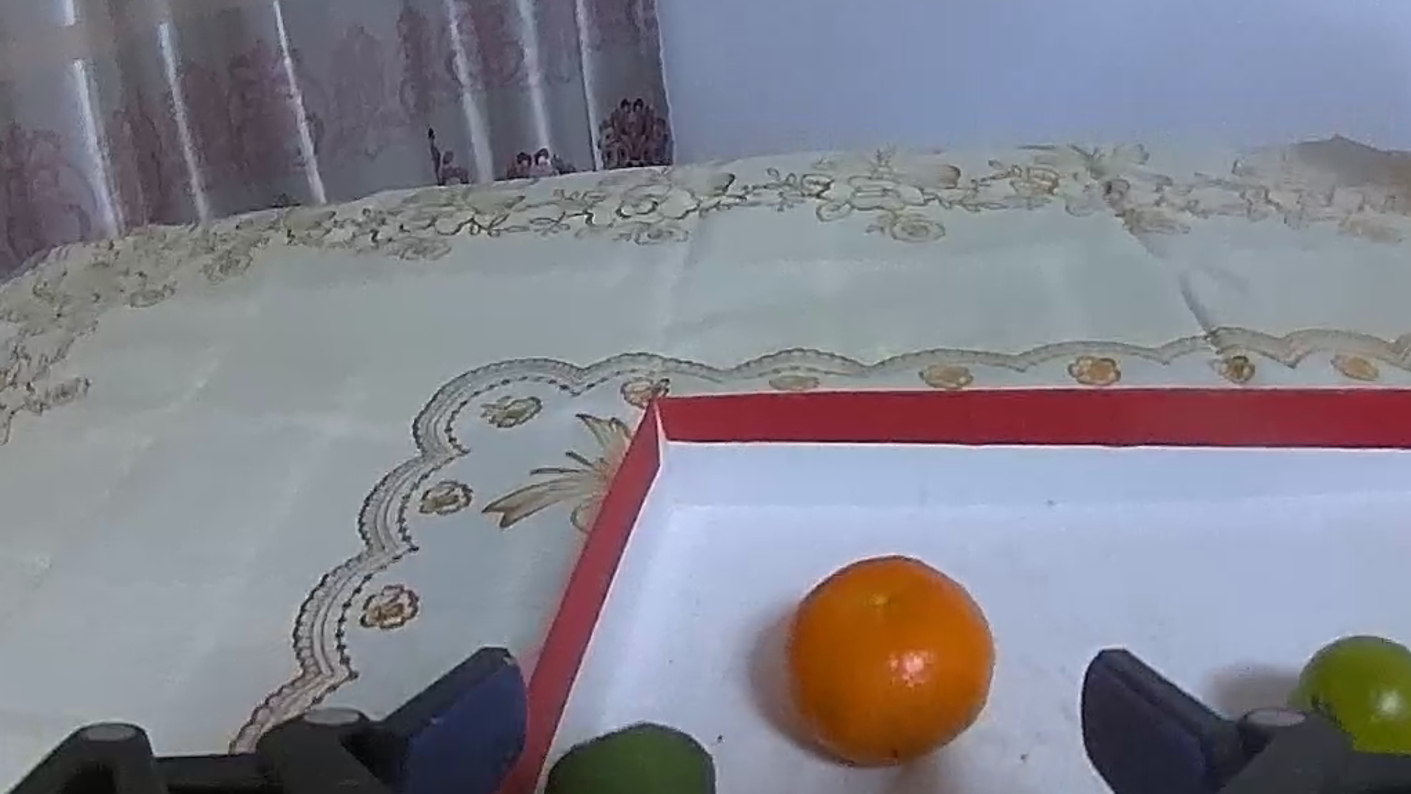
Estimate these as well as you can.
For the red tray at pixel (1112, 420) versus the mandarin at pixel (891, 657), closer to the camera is the mandarin.
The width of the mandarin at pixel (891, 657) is 4.4 centimeters.
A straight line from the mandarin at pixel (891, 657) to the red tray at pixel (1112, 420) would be 11.3 centimeters long.
